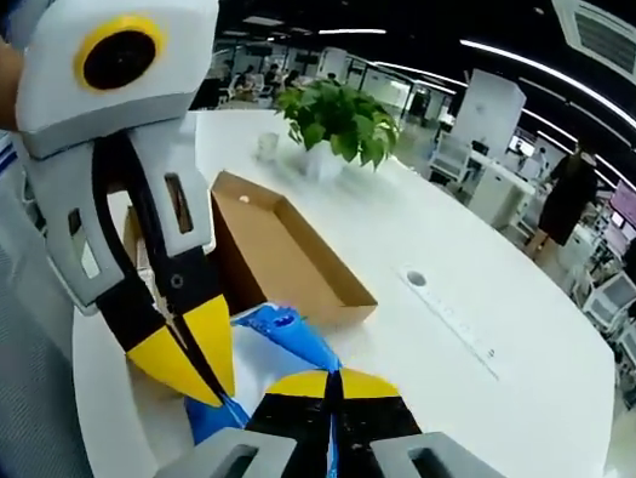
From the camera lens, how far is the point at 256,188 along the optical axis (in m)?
0.47

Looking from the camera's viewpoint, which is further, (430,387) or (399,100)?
(399,100)

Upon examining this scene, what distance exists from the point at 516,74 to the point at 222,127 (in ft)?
18.23

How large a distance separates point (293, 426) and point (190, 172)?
103mm

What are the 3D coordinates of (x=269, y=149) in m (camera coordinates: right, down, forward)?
(-0.161, -0.293, 0.801)

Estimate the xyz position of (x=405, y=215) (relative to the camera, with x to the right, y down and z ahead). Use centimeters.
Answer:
(24.9, -6.9, 70.3)

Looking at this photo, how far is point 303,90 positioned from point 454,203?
2.326 feet

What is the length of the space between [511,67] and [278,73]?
5.30 meters

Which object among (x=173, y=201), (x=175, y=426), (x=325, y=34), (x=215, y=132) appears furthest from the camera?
(x=325, y=34)

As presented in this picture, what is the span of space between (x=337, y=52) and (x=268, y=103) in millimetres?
2387

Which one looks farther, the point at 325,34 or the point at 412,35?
the point at 325,34

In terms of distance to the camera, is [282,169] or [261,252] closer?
[261,252]

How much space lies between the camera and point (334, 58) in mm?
5446

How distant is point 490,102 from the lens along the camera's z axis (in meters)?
3.94

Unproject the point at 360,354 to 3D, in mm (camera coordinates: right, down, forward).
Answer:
(56, 156, 319)

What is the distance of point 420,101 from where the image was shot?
5.21 metres

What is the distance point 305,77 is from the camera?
5.72 meters

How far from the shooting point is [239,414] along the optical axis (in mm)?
93

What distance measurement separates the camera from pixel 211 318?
96mm

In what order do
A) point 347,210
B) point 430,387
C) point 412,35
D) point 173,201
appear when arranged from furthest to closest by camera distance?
point 412,35
point 347,210
point 430,387
point 173,201

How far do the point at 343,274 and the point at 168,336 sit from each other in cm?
31.7

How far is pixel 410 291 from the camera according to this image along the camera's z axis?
1.454 feet

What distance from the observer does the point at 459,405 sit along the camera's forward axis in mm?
263
